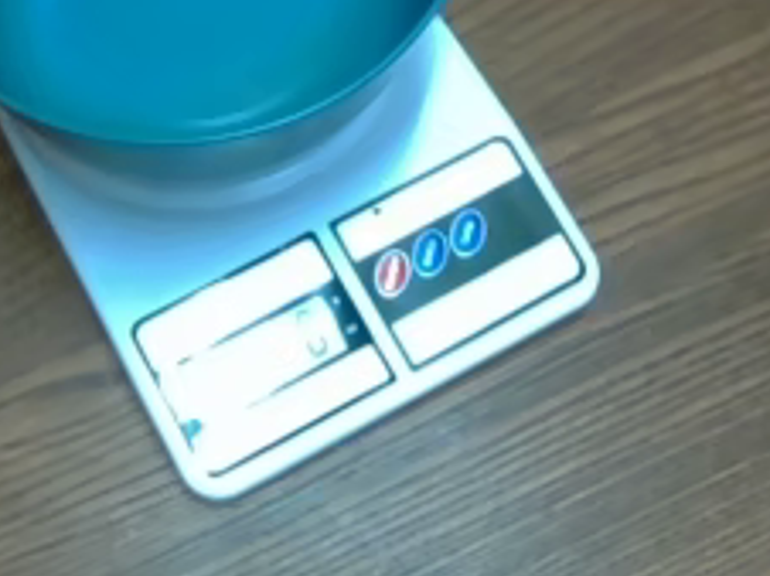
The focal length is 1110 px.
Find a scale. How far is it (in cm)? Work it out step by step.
Position in the image: (318, 281)
Edge pixels: (99, 313), (503, 106)
Apparent size = √((503 - 99)² + (313 - 106)²) = 454 px
Physical size ≈ 15.3 cm
Depth = focal length × physical size / apparent size = 1110 × 15.3 / 454 = 37.4 cm
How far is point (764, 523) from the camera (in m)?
0.353
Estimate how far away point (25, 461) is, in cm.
36.6
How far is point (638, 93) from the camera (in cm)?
40.3
